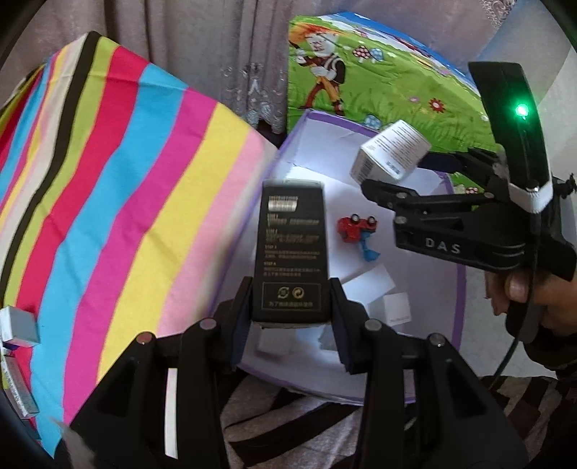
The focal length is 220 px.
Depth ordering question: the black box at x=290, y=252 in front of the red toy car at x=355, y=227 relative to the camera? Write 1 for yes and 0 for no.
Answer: 1
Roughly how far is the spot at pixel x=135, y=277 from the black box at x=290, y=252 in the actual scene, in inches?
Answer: 4.5 in
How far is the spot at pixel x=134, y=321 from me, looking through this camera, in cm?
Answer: 11.9 cm
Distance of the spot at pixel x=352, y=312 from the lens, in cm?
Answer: 8.4 cm
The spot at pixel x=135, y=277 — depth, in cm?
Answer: 13.0 cm
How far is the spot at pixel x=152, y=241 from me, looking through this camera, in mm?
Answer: 141 mm
